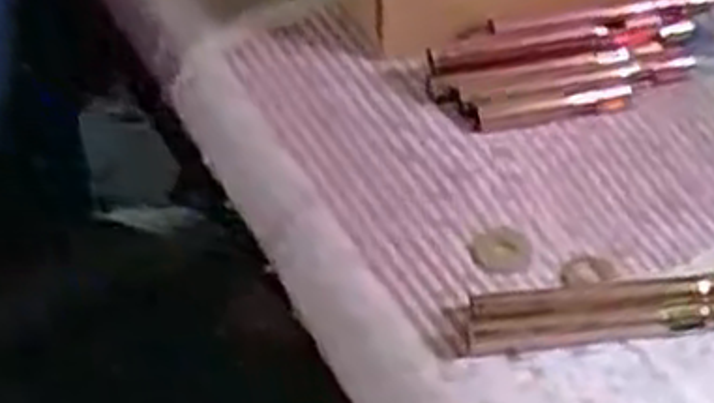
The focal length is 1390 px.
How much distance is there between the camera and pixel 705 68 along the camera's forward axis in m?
0.590

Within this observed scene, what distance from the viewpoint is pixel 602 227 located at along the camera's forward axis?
20.79 inches

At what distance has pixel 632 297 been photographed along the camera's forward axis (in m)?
0.500

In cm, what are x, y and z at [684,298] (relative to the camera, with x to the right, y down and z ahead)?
(12.1, 3.6, 50.1)

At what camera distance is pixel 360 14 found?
608 millimetres

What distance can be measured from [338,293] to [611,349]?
104 millimetres

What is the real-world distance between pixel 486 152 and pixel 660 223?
76 mm

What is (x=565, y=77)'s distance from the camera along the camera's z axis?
57.8 centimetres

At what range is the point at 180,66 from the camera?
24.34 inches

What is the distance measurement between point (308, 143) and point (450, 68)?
0.066 m

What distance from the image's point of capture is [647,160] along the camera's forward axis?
55.2 cm

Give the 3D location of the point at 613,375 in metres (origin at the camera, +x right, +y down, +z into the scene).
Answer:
(0.091, 0.062, 0.483)

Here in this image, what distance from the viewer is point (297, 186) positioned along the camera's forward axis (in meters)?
0.562

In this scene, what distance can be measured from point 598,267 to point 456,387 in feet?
0.253

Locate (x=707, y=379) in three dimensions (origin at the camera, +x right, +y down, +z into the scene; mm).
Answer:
(125, 64, 483)

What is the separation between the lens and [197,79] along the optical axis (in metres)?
0.609
